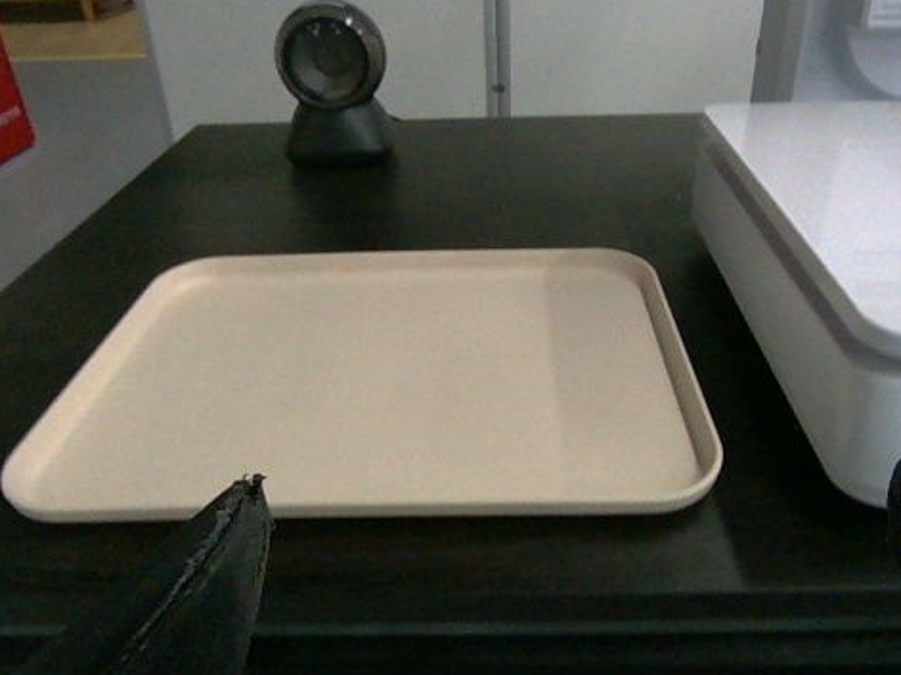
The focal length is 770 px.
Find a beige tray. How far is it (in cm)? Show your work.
Pixel: (393, 383)
Endpoints: (66, 389), (695, 379)
Size in pixels = sqrt((695 - 66)^2 + (389 - 379)^2) = 629 px
Actual size: about 31.0 cm
Distance from the camera = focal length * actual size / size in pixels = 770 * 31.0 / 629 = 37.9 cm
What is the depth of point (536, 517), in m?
0.313
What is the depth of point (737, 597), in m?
0.281
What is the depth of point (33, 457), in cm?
34.1
